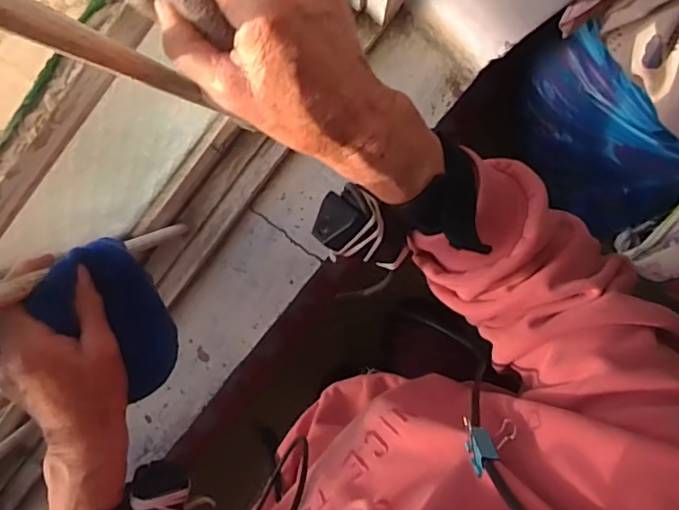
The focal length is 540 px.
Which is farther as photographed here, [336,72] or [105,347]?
[105,347]

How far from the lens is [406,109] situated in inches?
11.37

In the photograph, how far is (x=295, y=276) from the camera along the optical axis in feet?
2.301

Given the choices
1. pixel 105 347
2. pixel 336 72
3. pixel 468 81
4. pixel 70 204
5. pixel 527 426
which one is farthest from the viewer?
pixel 468 81

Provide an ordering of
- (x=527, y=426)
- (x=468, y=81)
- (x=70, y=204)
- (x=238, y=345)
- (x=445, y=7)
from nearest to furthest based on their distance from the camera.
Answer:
(x=527, y=426) < (x=70, y=204) < (x=445, y=7) < (x=468, y=81) < (x=238, y=345)

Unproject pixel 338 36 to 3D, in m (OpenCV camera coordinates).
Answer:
(-0.001, -0.104, 0.254)

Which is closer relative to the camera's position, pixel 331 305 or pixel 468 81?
pixel 468 81

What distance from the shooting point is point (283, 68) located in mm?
242

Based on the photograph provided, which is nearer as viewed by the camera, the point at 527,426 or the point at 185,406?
the point at 527,426

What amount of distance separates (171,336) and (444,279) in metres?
0.212

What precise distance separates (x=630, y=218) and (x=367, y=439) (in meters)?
0.657

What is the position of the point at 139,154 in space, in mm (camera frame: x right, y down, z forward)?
(-182, -91, 488)

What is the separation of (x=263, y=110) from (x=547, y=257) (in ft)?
0.640

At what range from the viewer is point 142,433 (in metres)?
0.727

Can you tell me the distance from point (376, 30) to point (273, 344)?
598mm

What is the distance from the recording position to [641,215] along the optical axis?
815mm

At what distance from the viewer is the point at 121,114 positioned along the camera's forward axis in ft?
1.301

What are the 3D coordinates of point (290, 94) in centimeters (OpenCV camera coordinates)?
(-2.3, -7.5, 25.1)

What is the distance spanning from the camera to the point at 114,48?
0.786ft

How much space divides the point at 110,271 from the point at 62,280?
33 millimetres

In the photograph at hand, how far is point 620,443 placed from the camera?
0.808ft

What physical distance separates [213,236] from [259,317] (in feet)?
0.403

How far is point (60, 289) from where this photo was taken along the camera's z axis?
0.360m
